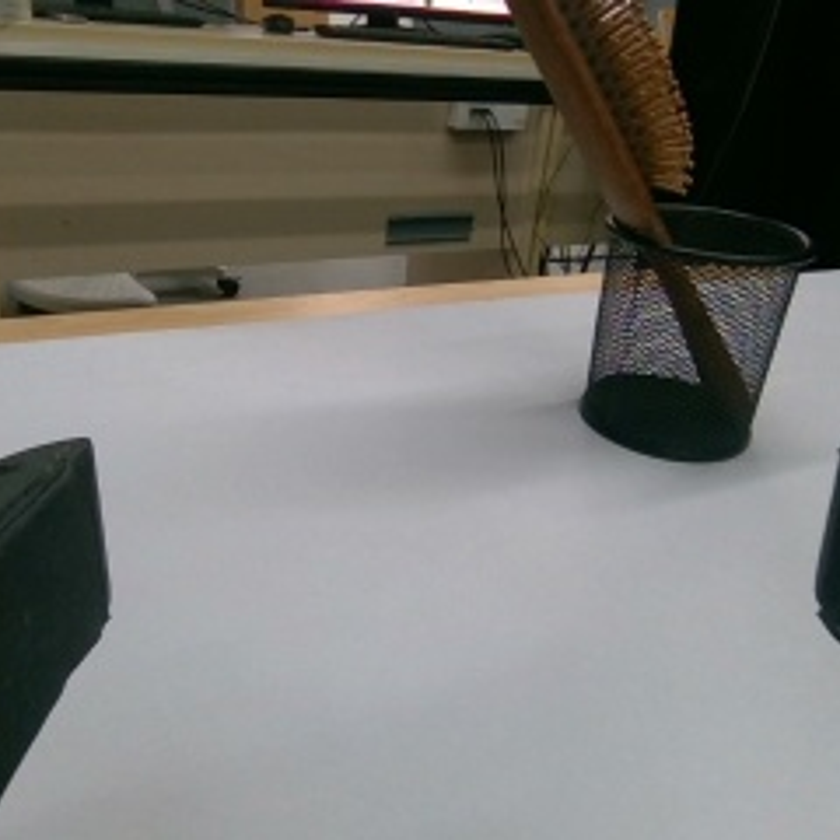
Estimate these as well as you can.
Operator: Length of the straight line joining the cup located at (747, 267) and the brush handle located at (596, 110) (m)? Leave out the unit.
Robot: 0.088
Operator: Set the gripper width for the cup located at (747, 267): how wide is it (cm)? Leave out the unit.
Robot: 7.6
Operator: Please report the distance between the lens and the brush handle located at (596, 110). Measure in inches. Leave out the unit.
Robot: 11.5
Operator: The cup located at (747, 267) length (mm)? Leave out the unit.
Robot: 123
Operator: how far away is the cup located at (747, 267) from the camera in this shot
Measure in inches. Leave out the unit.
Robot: 12.0
